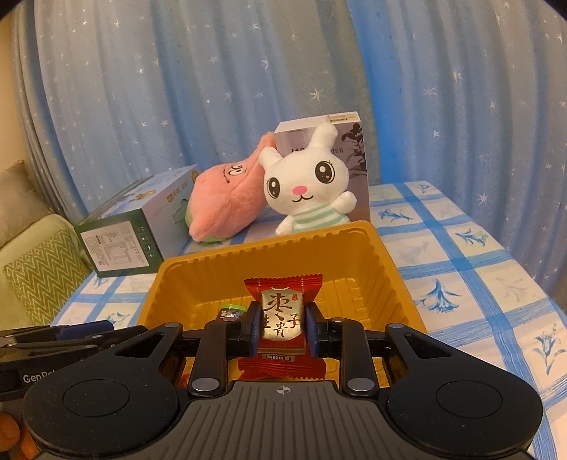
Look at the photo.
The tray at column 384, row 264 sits 24.7 cm from the camera.
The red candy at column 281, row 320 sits 12.9 cm from the camera.
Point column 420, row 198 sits 49.3 cm from the camera.
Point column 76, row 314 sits 37.8 cm from the camera.
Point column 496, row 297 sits 24.4 cm from the camera.
